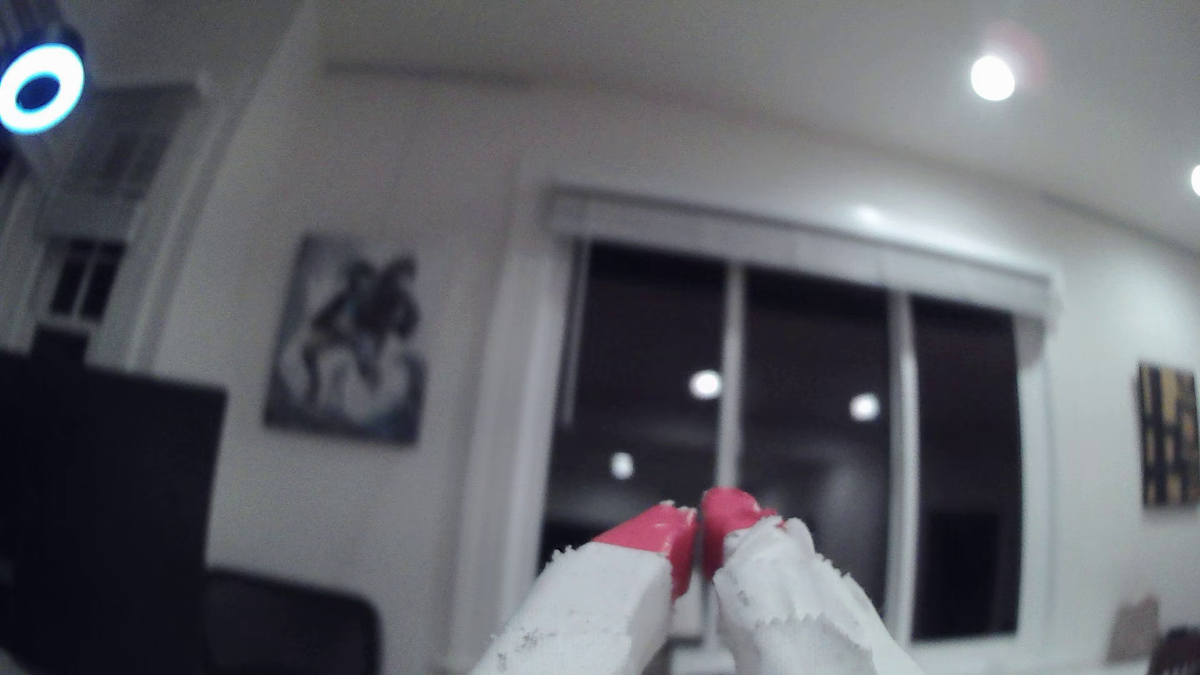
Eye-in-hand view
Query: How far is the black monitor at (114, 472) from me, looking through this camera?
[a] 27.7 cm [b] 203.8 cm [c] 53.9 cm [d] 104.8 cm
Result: c
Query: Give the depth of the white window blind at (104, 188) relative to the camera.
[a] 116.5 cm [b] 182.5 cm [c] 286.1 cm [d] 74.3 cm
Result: a
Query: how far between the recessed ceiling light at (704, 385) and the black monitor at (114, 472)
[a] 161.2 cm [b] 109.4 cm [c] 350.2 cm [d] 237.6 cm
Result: b
